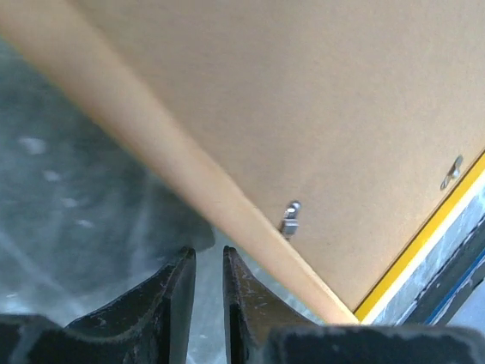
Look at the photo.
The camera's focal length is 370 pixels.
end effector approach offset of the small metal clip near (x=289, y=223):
1 inch.
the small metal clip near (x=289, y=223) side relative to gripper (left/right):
Right.
